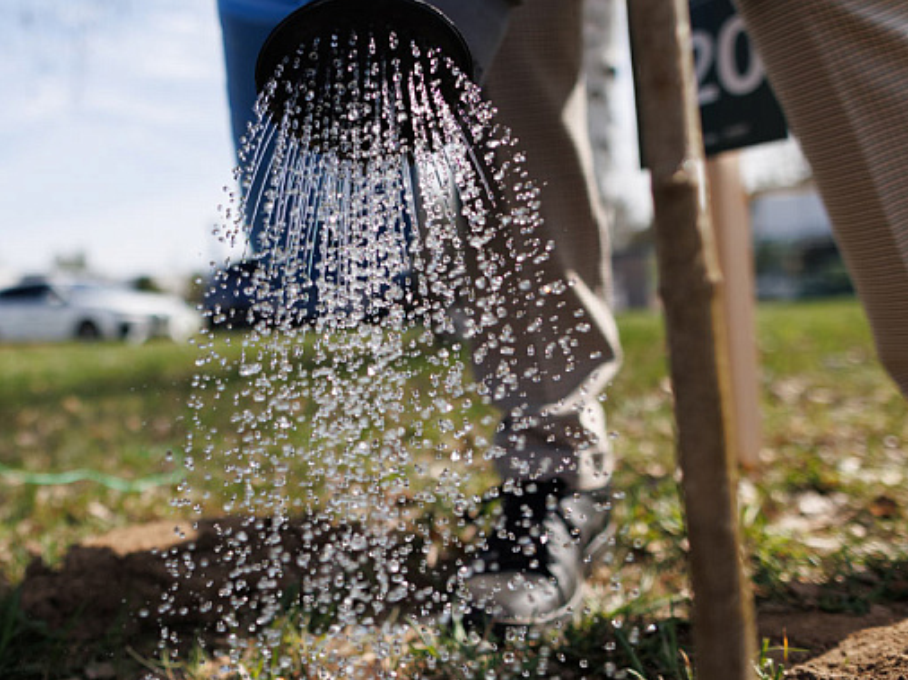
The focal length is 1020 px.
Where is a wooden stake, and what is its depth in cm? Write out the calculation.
Location: (736, 302)
Edge pixels: (725, 155), (750, 467)
Size in the image = √((750 - 725)² + (467 - 155)²) = 313 px
Physical size ≈ 52.1 cm
Depth = focal length × physical size / size in the image = 1020 × 52.1 / 313 = 169.8 cm
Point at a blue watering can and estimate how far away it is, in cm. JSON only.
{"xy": [277, 0], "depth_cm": 107.8}
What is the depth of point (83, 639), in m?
1.151
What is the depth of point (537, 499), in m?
1.114
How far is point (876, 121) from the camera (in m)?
1.030
